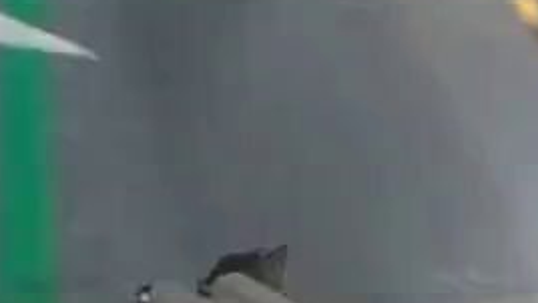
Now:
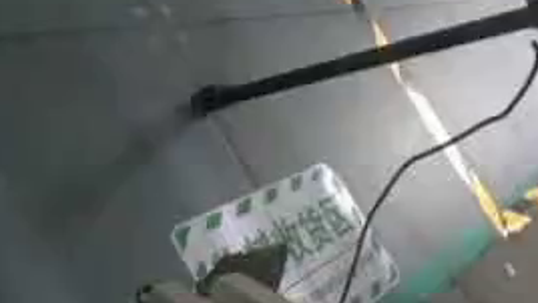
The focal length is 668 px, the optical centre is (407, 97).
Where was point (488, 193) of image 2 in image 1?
out of view
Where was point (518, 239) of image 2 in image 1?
out of view
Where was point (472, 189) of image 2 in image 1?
out of view
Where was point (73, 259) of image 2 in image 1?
out of view
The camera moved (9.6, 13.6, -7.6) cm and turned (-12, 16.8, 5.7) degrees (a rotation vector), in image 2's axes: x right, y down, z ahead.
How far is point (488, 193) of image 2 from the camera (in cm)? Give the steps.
Match in image 1: out of view, so can't triangulate
Estimated depth ≈ 131.1 cm
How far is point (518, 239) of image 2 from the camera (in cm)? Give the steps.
Match in image 1: out of view, so can't triangulate
Estimated depth ≈ 129.5 cm
